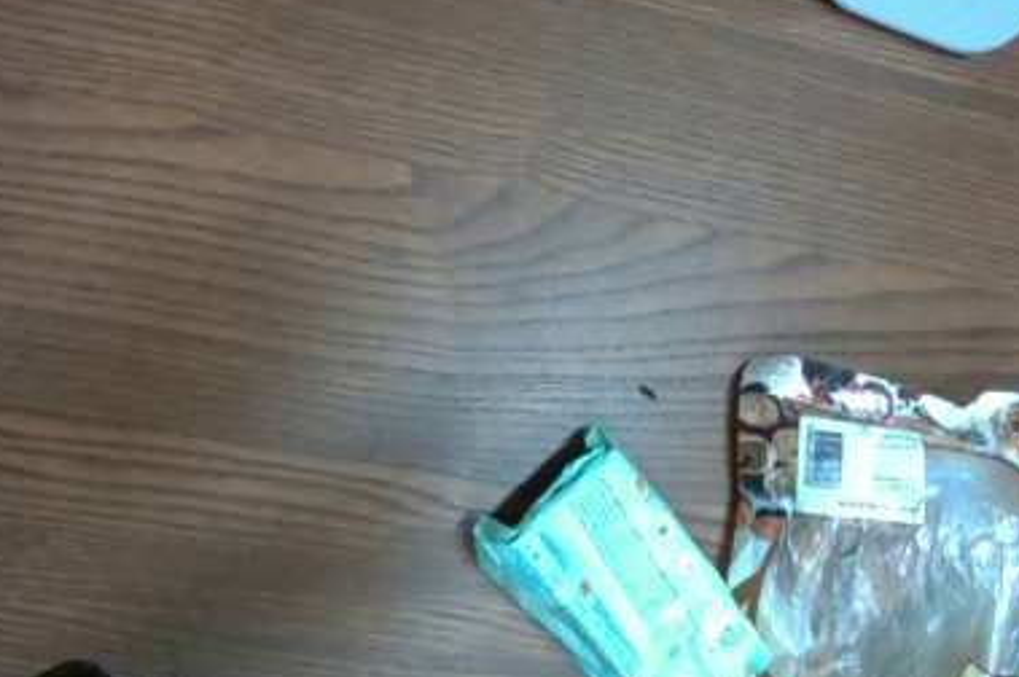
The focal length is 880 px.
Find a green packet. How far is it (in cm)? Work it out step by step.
Pixel: (598, 562)
Edge pixels: (559, 635), (689, 541)
Apparent size = sqrt((689 - 559)^2 + (635 - 541)^2) = 160 px
Actual size: about 6.4 cm
Distance = focal length * actual size / apparent size = 880 * 6.4 / 160 = 35.2 cm
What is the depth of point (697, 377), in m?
0.378
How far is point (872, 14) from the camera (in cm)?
38.8
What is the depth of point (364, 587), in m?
0.349
